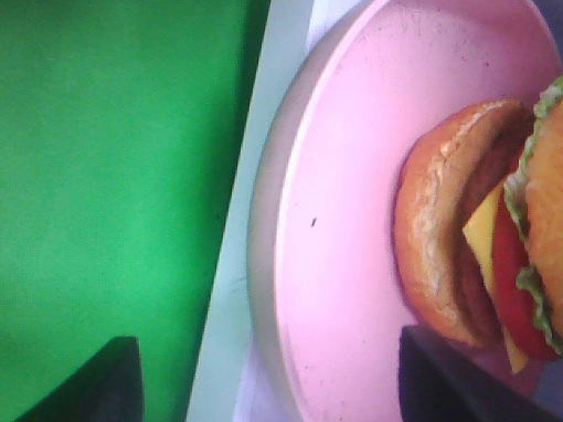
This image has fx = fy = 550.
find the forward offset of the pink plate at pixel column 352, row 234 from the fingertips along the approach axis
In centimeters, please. about 10.7 cm
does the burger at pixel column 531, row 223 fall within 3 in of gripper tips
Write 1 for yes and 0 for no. 0
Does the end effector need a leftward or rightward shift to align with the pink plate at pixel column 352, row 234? right
